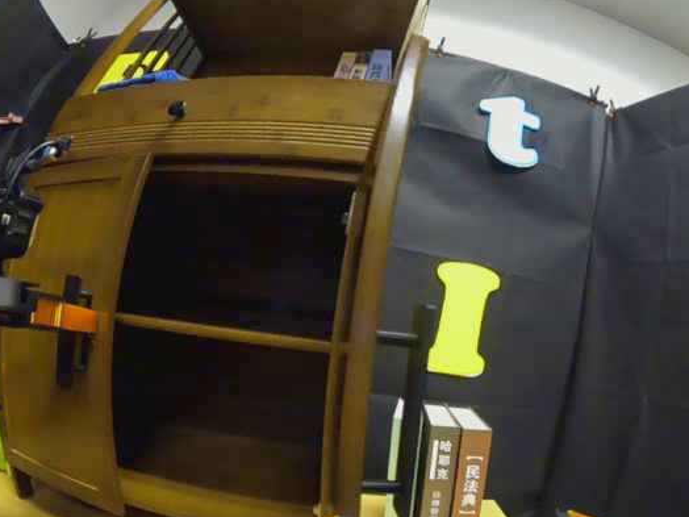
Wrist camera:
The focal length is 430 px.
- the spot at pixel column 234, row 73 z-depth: 1.00 meters
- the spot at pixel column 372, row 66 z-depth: 0.80 meters
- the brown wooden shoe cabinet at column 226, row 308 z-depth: 0.84 meters
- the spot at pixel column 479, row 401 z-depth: 1.01 meters
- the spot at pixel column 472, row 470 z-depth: 0.47 meters
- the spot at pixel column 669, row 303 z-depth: 0.74 meters
